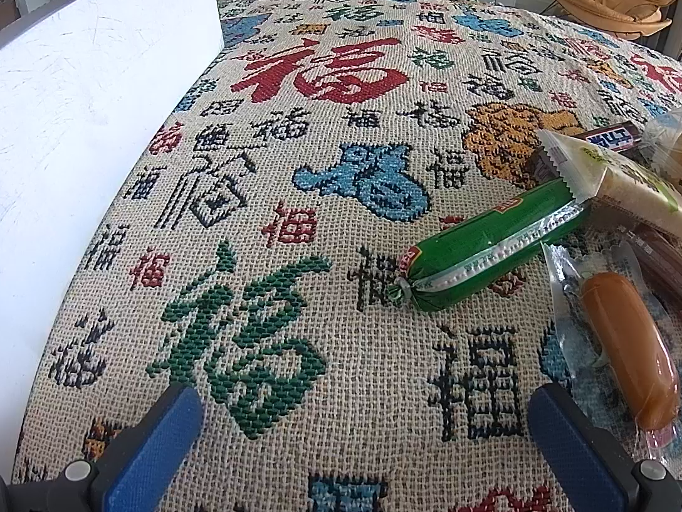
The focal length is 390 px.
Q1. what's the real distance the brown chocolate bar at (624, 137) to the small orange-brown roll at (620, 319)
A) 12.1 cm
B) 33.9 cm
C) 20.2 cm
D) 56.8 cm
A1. A

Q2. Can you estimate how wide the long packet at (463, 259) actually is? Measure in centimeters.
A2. 2.2 cm.

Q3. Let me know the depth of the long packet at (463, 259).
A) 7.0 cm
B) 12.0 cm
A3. B

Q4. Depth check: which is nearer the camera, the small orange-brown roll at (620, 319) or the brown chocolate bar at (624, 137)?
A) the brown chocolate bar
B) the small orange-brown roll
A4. B

